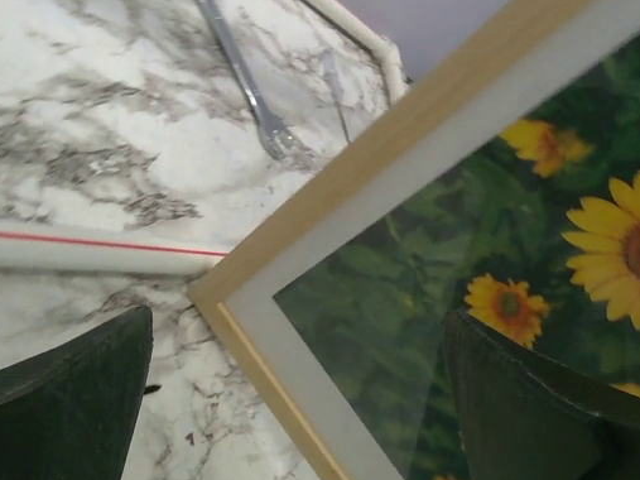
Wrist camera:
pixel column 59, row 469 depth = 9.3 cm
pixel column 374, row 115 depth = 74.6 cm
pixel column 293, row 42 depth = 60.9 cm
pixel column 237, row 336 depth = 33.4 cm
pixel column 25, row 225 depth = 26.4 cm
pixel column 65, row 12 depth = 35.1 cm
